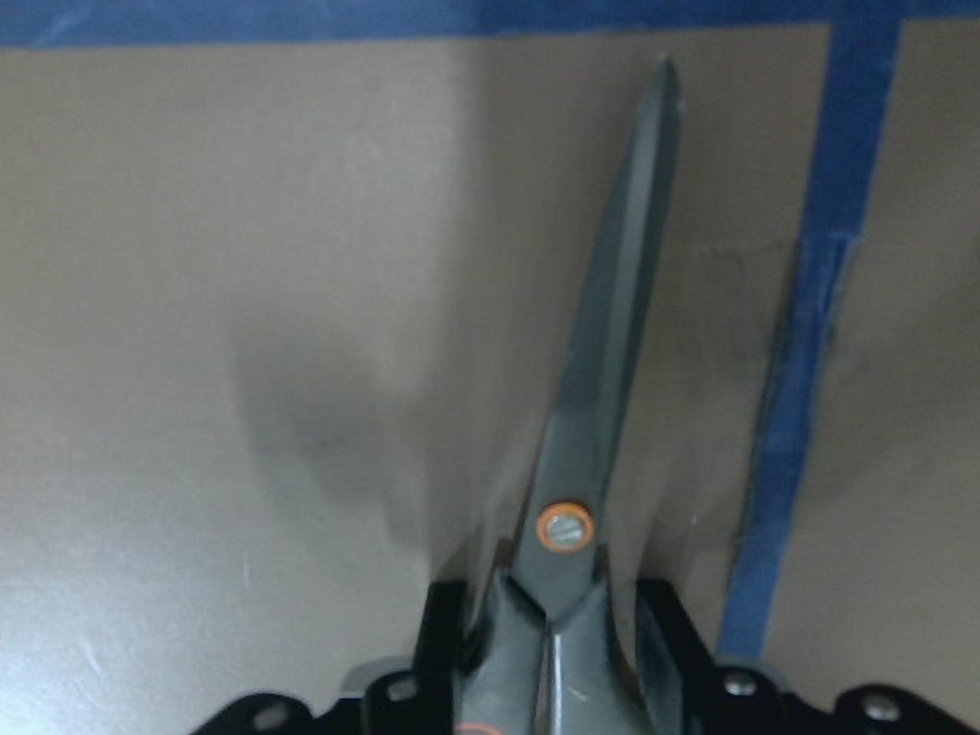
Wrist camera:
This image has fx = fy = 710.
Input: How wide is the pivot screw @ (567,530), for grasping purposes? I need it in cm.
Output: About 1.0 centimeters across.
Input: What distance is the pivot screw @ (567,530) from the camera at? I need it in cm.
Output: 13.5 centimeters or so.
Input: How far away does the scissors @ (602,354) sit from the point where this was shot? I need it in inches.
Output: Somewhere near 4.8 inches.
